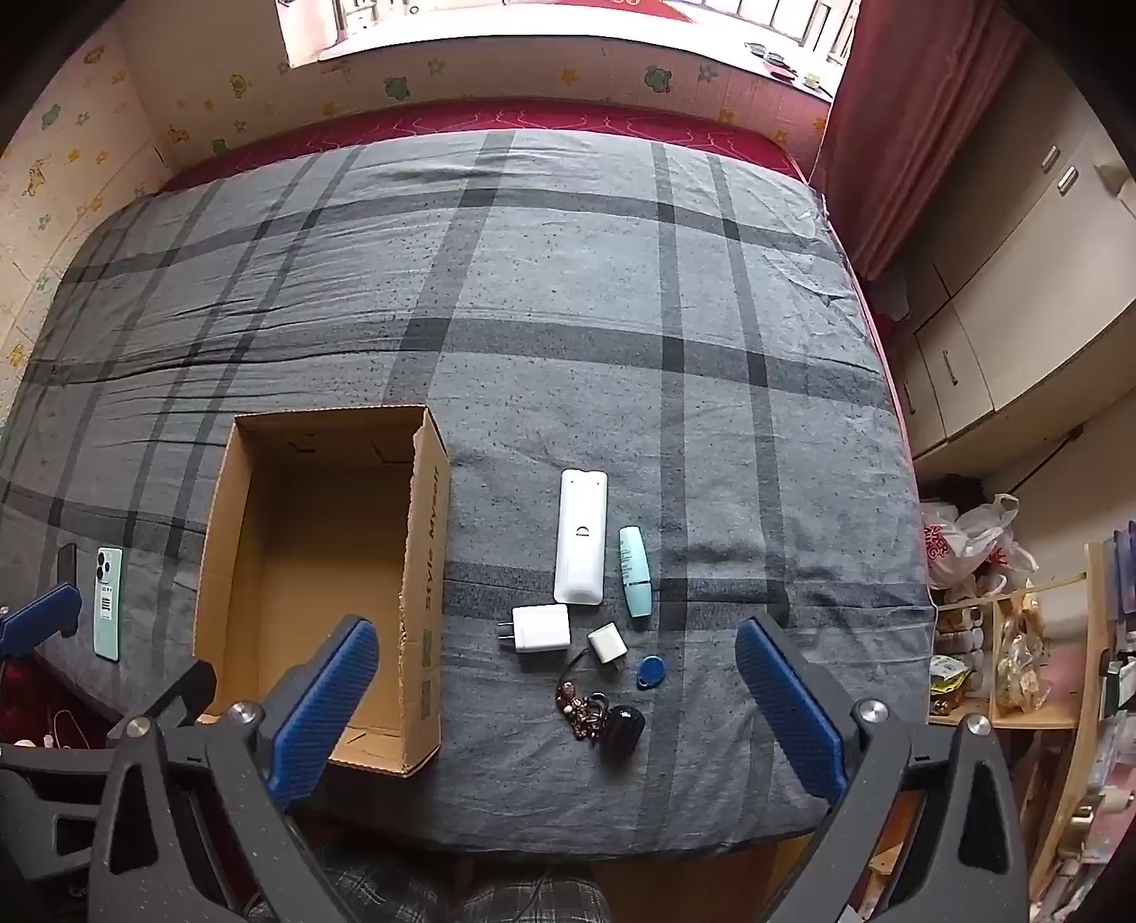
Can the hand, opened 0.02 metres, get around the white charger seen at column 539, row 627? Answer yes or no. no
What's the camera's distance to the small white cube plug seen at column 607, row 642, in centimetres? 37.9
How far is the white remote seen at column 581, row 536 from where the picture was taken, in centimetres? 41.8
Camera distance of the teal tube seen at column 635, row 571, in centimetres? 40.4
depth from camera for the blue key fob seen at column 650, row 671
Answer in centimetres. 38.5
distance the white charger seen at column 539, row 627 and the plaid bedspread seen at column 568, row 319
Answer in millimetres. 361
